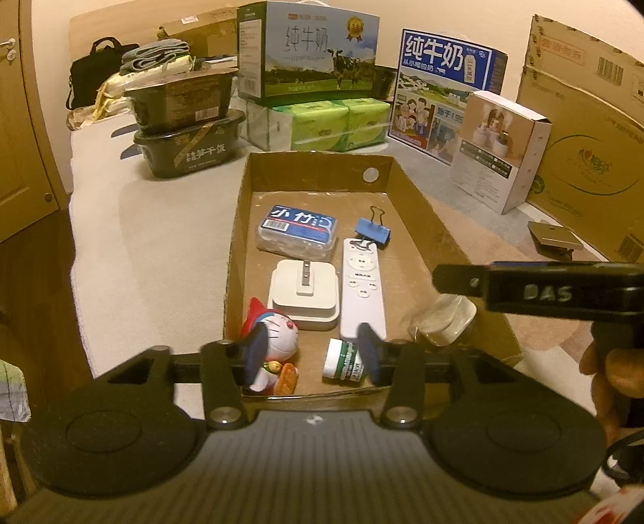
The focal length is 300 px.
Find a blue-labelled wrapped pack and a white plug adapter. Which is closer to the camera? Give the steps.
Blue-labelled wrapped pack: pixel (298, 231), depth ≈ 32.0 cm
White plug adapter: pixel (304, 294), depth ≈ 25.7 cm
Comparison: 25.7 < 32.0
Closer: white plug adapter
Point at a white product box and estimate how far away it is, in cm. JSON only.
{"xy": [499, 149], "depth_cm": 41.1}
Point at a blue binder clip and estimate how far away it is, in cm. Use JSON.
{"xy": [372, 231], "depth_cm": 35.2}
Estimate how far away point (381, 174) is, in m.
0.44
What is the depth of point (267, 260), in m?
0.33
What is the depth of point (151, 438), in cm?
4.7
